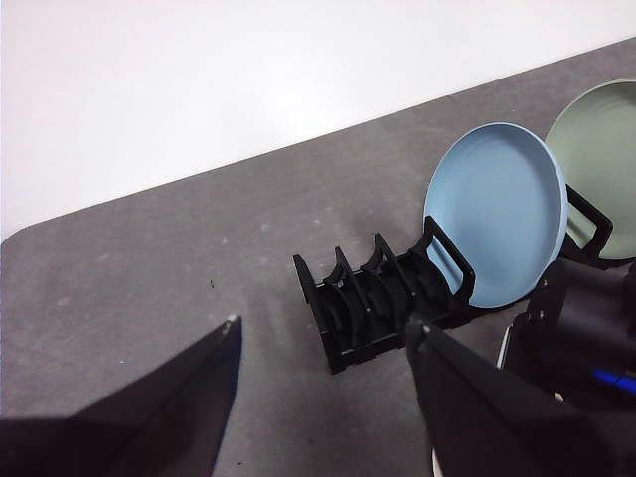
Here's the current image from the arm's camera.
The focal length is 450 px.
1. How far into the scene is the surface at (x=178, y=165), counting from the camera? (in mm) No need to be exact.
about 822 mm
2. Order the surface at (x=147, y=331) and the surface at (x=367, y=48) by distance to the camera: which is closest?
the surface at (x=147, y=331)
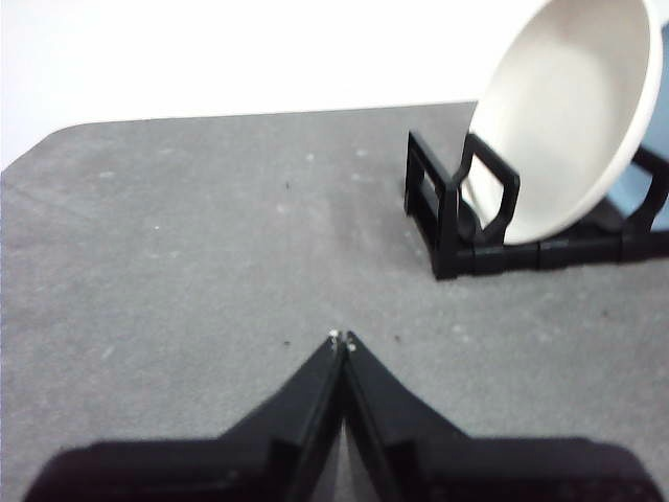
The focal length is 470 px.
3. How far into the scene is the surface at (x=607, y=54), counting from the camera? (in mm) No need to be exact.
about 343 mm
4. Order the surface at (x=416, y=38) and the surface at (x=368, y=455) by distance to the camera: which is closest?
the surface at (x=368, y=455)
